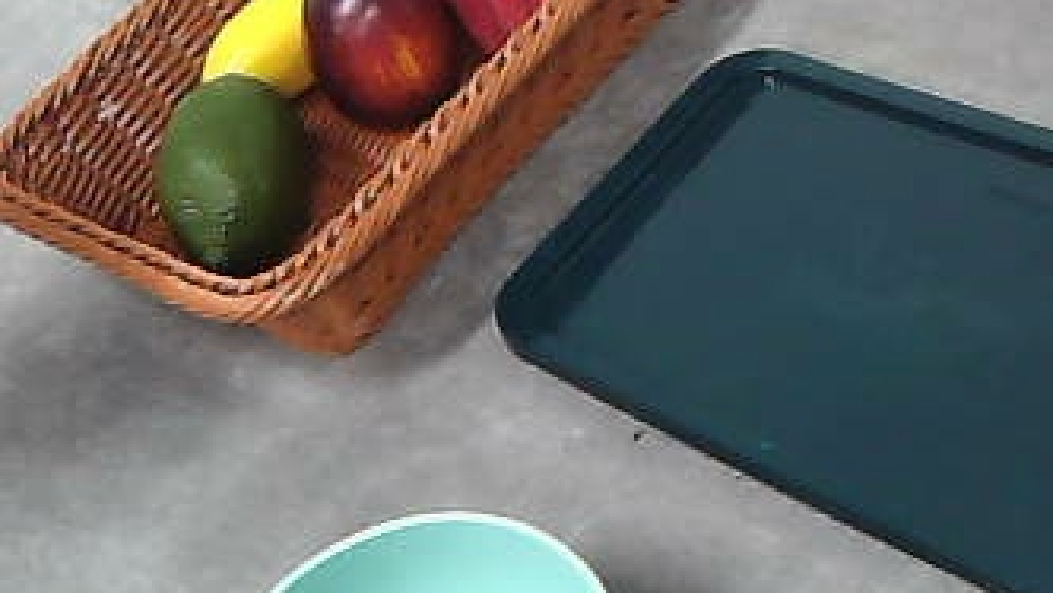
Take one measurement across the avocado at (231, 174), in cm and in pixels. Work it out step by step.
Actual size ≈ 5.8 cm
Endpoints: (153, 174), (309, 174)
Apparent size = 309 - 153 = 156 px
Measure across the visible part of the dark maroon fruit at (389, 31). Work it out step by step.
Actual size ≈ 5.8 cm
Endpoints: (316, 74), (442, 1)
Apparent size = sqrt((442 - 316)^2 + (74 - 1)^2) = 146 px
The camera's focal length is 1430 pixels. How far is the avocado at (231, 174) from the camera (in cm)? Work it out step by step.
Distance = focal length * actual size / apparent size = 1430 * 5.8 / 156 = 53.2 cm
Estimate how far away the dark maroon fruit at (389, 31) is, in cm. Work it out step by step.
Distance = focal length * actual size / apparent size = 1430 * 5.8 / 146 = 56.8 cm
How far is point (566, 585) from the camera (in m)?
0.39
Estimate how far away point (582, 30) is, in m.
0.54
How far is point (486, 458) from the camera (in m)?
0.48
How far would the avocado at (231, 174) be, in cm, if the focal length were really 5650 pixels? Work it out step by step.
Distance = focal length * actual size / apparent size = 5650 * 5.8 / 156 = 210.1 cm
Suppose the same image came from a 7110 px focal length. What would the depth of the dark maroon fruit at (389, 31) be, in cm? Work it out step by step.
Distance = focal length * actual size / apparent size = 7110 * 5.8 / 146 = 282.5 cm
